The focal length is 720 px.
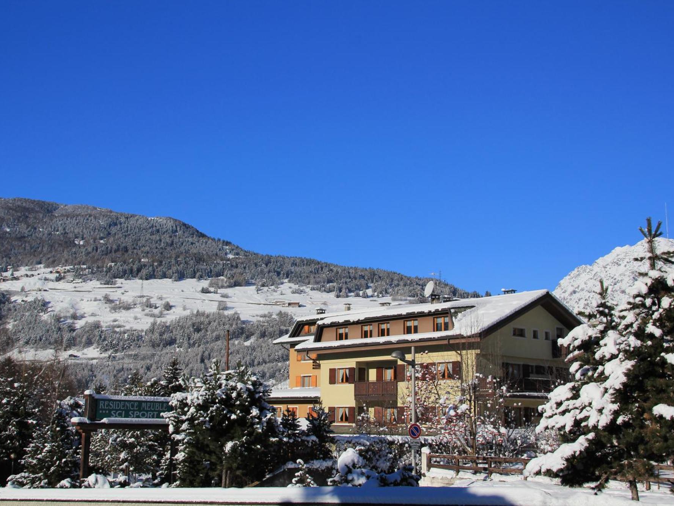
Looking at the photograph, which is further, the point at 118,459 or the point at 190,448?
the point at 118,459

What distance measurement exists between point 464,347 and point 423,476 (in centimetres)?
1524

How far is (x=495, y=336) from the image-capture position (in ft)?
134

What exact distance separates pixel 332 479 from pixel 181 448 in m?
4.64

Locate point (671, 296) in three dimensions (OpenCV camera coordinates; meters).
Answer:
(5.65, 0.74, 12.28)

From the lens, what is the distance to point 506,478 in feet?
78.6

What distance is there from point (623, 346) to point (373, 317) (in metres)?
34.1

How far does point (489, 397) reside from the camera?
117 ft

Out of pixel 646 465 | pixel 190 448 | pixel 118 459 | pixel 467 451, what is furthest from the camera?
pixel 118 459

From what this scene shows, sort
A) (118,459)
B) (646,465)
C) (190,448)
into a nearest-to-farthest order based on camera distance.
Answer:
1. (646,465)
2. (190,448)
3. (118,459)

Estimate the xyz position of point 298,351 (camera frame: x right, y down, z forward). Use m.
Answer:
(-2.69, 6.93, 50.45)

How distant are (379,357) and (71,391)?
155 feet

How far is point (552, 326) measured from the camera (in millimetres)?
46368

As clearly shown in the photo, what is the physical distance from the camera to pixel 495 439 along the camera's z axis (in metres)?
30.0

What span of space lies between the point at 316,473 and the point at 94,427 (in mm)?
6893

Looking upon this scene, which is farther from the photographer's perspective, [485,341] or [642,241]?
[485,341]

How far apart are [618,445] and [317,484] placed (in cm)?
1097

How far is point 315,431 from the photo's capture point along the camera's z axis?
76.7 ft

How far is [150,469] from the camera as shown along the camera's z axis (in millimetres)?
35309

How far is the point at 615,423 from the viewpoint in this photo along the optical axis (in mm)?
12606

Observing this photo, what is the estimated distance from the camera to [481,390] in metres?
35.6

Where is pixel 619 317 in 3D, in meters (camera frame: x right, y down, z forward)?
(5.17, 1.17, 13.25)
